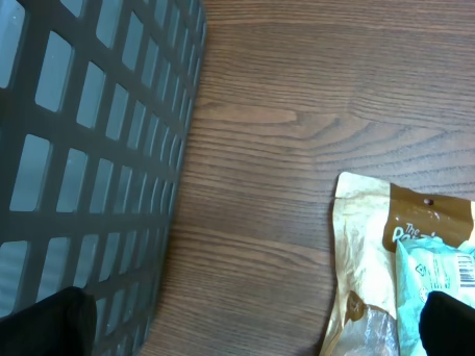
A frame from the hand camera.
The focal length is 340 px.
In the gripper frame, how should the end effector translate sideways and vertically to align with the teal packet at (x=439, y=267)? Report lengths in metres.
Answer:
Right by 0.138 m, down by 0.088 m
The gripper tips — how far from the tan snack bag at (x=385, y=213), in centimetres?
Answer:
Approx. 20.9 cm
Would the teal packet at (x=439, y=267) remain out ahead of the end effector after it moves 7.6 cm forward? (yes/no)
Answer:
Yes
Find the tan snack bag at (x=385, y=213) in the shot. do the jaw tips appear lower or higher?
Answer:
Lower
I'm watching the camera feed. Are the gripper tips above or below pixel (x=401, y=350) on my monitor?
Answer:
Above
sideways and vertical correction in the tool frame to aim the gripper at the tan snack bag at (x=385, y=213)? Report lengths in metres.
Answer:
Right by 0.109 m, down by 0.066 m
